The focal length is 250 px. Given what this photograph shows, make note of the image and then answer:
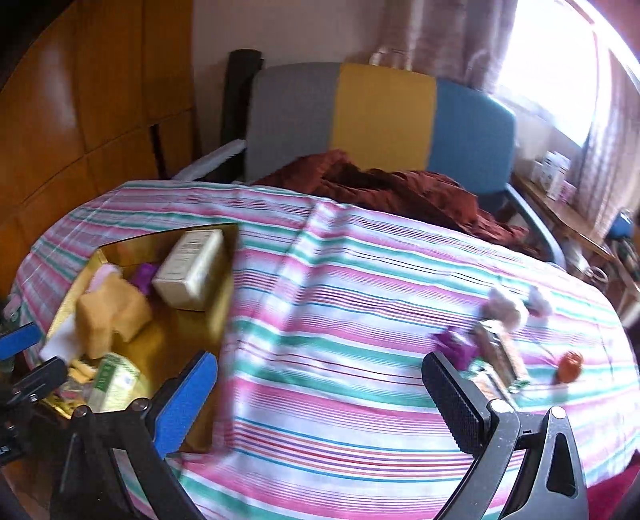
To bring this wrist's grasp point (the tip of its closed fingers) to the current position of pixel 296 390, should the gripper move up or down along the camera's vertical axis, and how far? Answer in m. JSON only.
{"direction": "down", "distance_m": 0.066}

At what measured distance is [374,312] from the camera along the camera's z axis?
282mm

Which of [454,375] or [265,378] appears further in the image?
[265,378]

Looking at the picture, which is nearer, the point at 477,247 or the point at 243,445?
the point at 243,445

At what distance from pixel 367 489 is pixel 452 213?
558mm

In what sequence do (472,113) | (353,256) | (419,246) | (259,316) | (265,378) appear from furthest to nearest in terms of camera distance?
(472,113) > (419,246) > (353,256) > (259,316) > (265,378)

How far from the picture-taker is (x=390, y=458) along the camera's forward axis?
16.7cm

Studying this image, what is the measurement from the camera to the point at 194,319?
26.4 centimetres

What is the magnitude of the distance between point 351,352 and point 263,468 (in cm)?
14.5

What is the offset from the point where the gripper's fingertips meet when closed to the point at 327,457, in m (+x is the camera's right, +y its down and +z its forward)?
(0.006, 0.113, 0.039)

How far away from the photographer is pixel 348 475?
15.7 cm

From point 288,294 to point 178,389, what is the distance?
23.0 cm

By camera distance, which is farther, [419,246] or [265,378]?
[419,246]

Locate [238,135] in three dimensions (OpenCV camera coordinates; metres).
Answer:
(-0.376, -0.681, 0.965)

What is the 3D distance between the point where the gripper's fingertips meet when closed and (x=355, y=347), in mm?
131

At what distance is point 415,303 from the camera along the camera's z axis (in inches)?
11.77

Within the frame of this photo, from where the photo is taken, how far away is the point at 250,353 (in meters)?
0.241

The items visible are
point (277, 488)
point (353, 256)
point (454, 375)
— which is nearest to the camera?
point (454, 375)

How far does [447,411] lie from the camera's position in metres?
0.078

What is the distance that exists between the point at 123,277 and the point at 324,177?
1.631 feet

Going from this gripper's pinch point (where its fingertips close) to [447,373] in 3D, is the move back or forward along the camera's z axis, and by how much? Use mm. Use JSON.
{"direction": "back", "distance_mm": 43}

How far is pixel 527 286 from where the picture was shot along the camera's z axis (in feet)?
1.104

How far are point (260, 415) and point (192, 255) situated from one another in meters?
0.195

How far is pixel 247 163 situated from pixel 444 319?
1.019m

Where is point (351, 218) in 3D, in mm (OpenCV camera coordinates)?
(57, -109, 422)

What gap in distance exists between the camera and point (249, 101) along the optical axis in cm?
82.4

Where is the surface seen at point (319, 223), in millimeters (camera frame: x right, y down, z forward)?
(0, -98, 414)
